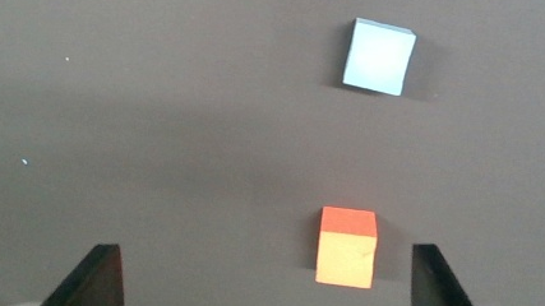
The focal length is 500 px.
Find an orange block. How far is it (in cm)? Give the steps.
Location: (346, 250)
Edges: (343, 284), (351, 209)
Size in pixels = √((351 − 343)² + (284 − 209)²) = 75 px
Actual size ≈ 8.2 cm
Depth = focal length × actual size / size in pixels = 500 × 8.2 / 75 = 54.7 cm
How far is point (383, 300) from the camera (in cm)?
60.1
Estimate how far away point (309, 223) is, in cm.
59.3
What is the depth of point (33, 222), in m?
0.638
